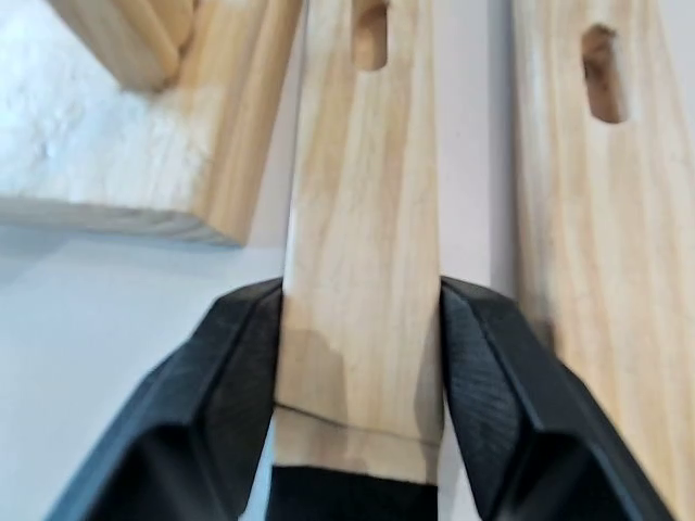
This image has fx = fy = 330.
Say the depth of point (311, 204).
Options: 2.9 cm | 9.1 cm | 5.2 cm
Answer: 9.1 cm
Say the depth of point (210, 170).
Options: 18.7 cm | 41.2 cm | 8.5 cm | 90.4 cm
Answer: 8.5 cm
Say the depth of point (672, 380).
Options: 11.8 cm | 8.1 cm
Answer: 8.1 cm
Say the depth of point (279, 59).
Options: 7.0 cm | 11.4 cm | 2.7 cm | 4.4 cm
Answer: 11.4 cm
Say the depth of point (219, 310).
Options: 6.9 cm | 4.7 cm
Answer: 6.9 cm
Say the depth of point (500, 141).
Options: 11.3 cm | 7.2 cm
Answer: 11.3 cm
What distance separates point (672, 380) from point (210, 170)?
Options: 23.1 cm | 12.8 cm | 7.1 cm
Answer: 12.8 cm
